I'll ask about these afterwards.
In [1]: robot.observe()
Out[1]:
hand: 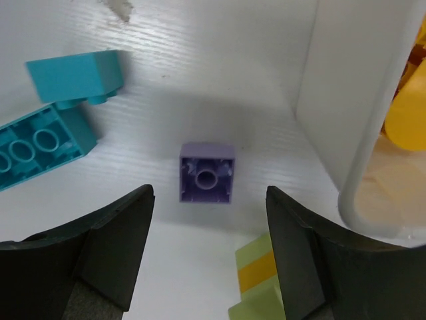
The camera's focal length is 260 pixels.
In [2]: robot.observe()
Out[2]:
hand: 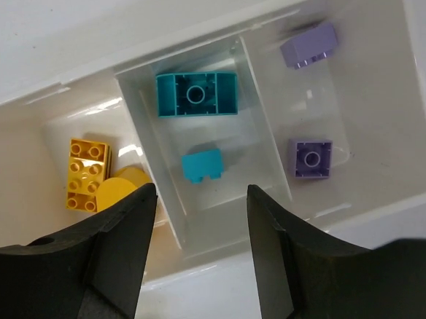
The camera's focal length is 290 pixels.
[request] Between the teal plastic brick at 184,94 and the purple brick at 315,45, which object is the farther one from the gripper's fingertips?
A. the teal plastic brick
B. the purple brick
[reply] B. the purple brick
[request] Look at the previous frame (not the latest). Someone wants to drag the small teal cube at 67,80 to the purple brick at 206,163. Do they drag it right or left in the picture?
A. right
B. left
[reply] A. right
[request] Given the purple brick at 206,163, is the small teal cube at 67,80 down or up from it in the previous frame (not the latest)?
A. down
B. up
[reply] B. up
